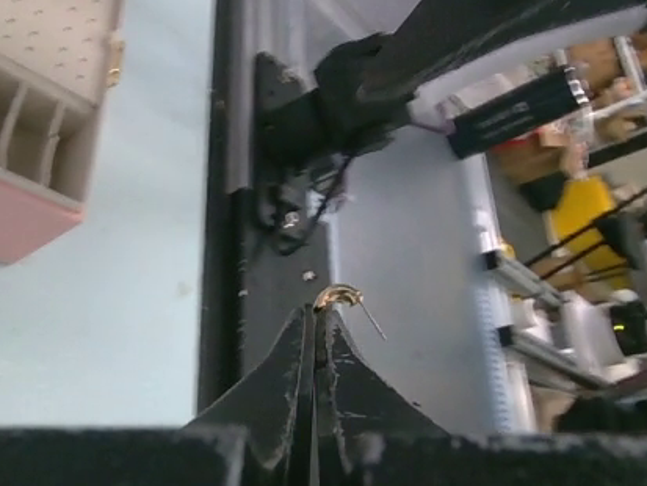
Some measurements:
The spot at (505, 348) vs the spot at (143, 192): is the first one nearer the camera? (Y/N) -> N.
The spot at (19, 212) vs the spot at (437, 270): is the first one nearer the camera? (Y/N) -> Y.
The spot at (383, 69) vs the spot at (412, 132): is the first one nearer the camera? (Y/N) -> Y.
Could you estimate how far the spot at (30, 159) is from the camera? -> 325 millimetres.
